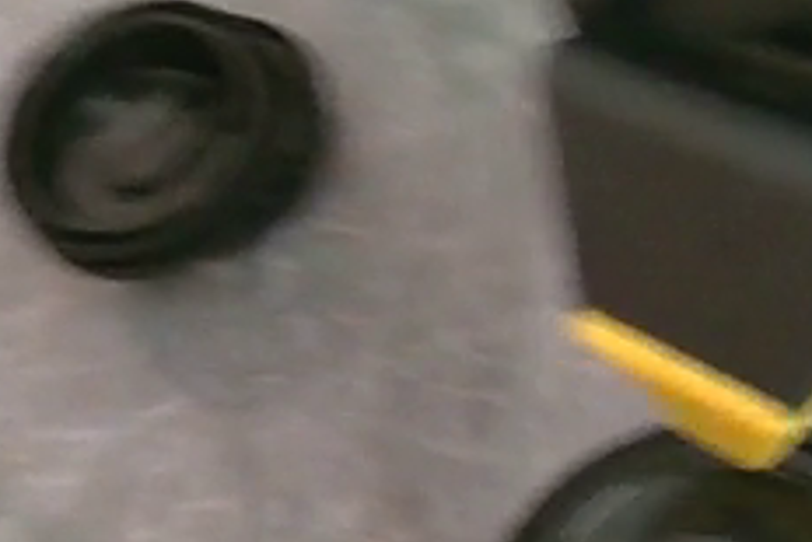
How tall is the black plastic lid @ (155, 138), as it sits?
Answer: About 0.056 m.
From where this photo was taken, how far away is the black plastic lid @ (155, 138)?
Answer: About 0.432 m.
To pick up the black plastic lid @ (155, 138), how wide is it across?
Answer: About 0.101 m.
